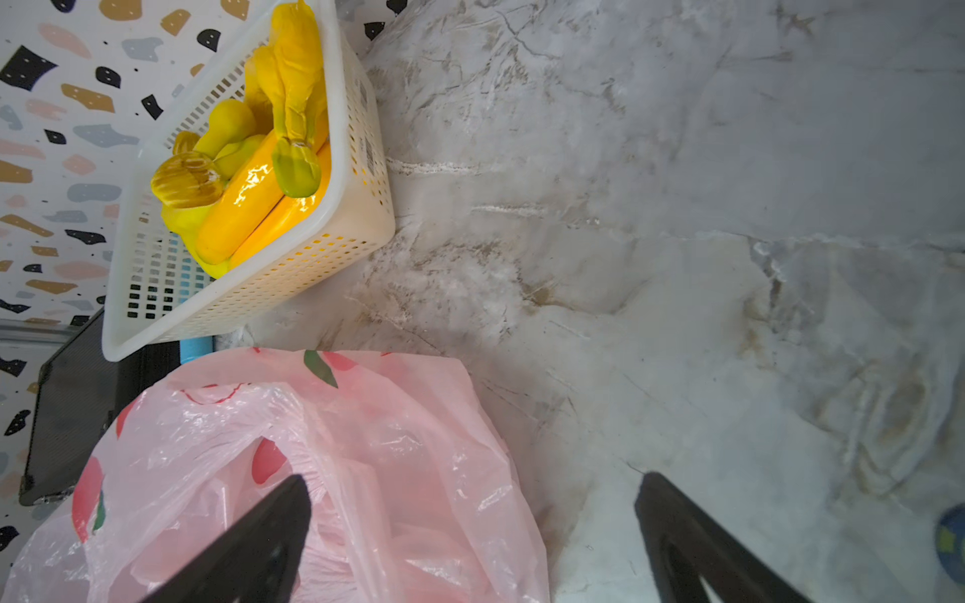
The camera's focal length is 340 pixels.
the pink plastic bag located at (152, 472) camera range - 21.2 cm
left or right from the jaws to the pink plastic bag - left
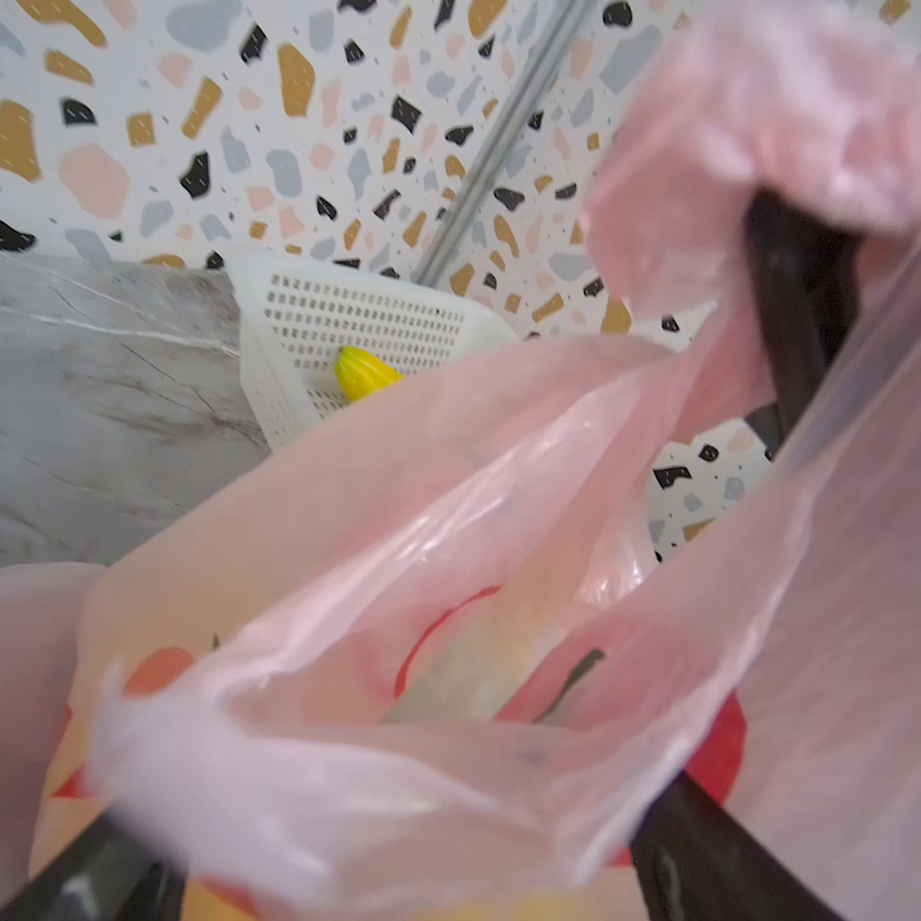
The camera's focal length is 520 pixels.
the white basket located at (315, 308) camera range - 47.0 cm
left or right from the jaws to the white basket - left
